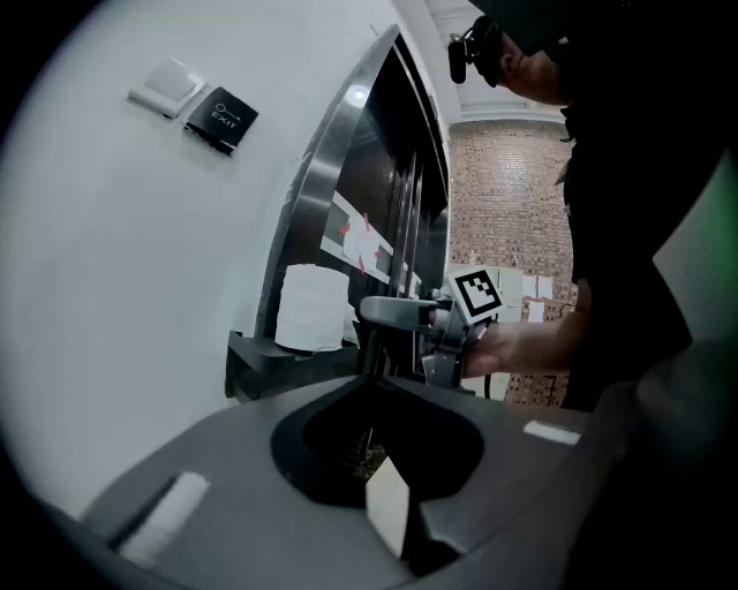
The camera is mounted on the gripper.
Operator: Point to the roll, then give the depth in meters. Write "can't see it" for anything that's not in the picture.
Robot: column 313, row 308, 0.179m
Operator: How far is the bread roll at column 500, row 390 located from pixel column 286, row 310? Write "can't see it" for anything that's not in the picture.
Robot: can't see it
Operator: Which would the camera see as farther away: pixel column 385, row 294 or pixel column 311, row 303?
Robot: pixel column 385, row 294
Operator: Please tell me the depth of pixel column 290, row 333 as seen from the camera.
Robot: ~0.174m
